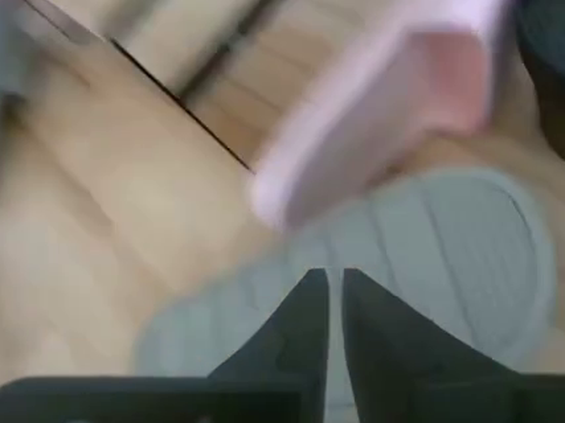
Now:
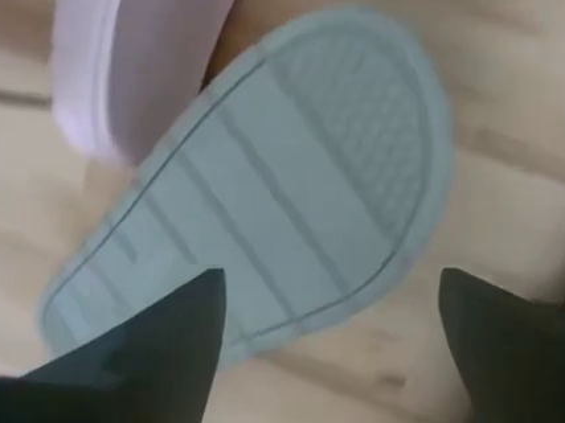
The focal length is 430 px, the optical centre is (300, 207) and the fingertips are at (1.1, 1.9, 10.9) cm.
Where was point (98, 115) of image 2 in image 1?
[285, 190]
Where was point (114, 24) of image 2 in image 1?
[319, 133]
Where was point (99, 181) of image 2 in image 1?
[249, 238]
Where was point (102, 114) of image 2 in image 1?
[288, 190]
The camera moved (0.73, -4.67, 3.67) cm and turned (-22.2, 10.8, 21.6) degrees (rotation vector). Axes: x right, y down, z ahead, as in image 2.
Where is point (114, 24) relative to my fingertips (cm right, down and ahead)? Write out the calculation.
Match in image 1: (319, 133)
Lens distortion: small
Without the rotation = (319, 133) rotated by (22.2, -10.8, -21.6) degrees = (166, -46)
Shift in y = -46 − 24 = -70 px
Pixels from centre = -46 − 207 = -253 px
Depth = (focal length × move down − pixels from centre × move ahead) ÷ shift = (430 × (-4.67) − (-253) × 3.67) ÷ (-70) = (-2008.1 − (-928.51)) ÷ (-70) = -1079.59 ÷ (-70) = 15.4 cm
Right of the camera = (x − centre x) × depth ÷ focal length = (114 − 300) × 15.4 ÷ 430 = -6.7 cm
Down from the camera = (y − centre y) × depth ÷ focal length = (24 − 207) × 15.4 ÷ 430 = -6.6 cm
From the fingertips = (right, down, depth) − fingertips = (-6.7, -6.6, 15.4) − (1.1, 1.9, 10.9) = (-7.8, -8.5, 4.5) cm
Between the fingers? no
